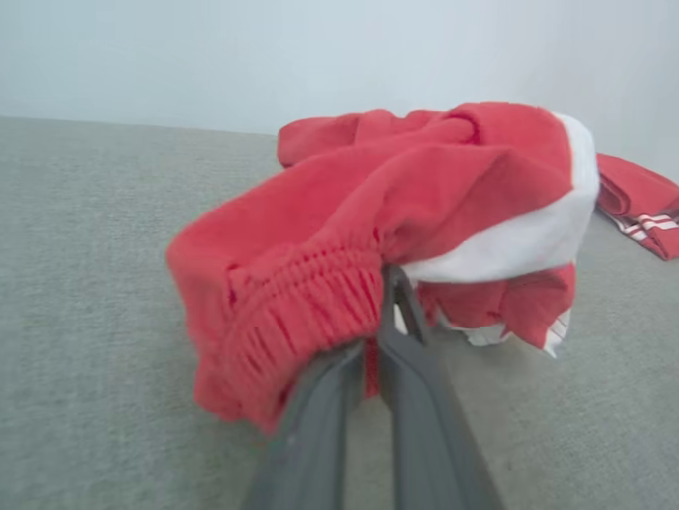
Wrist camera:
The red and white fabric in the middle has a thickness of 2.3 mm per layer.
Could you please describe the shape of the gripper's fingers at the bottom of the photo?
They are long and narrow, tapering towards their tips.
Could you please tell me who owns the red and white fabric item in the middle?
Sorry, I can't tell.
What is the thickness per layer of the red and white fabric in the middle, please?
2.3 mm
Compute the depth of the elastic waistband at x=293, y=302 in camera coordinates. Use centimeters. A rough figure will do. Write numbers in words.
nine centimetres
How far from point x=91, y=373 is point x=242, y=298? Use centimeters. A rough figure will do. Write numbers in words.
ten centimetres
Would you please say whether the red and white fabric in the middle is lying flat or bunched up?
It is bunched up, with visible folds.
